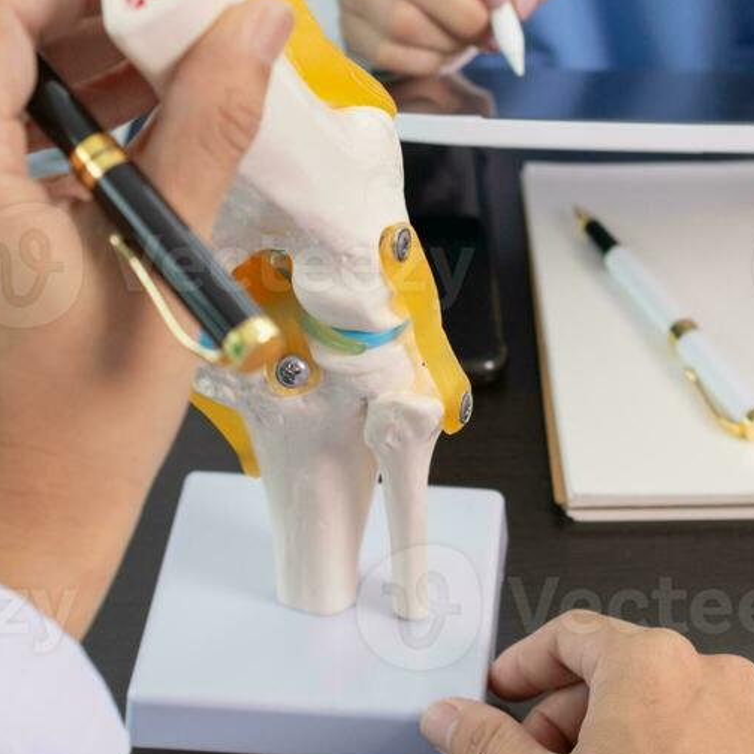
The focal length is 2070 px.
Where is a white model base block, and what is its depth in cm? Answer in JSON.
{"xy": [311, 657], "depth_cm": 55.9}
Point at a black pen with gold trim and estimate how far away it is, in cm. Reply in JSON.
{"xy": [118, 187], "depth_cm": 39.5}
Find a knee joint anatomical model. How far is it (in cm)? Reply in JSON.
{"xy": [307, 271], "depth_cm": 49.4}
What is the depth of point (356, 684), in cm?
55.0
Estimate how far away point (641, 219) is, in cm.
72.2
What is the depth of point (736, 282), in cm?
69.1
